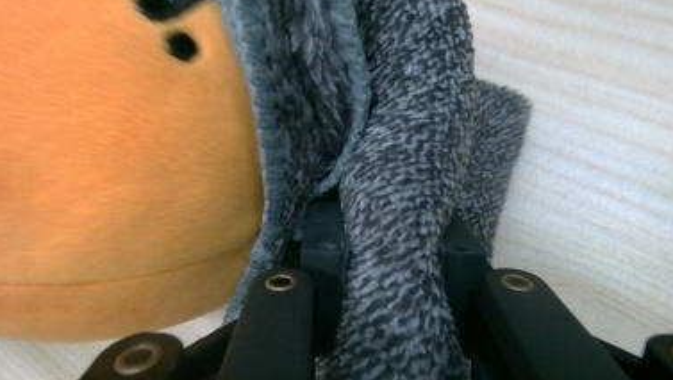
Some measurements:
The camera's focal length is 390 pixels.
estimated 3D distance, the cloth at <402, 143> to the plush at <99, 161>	63 mm
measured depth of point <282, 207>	90 mm
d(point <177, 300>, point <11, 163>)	46 mm
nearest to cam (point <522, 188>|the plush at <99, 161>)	the plush at <99, 161>
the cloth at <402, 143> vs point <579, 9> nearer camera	the cloth at <402, 143>
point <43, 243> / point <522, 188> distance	138 mm
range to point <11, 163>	78 mm
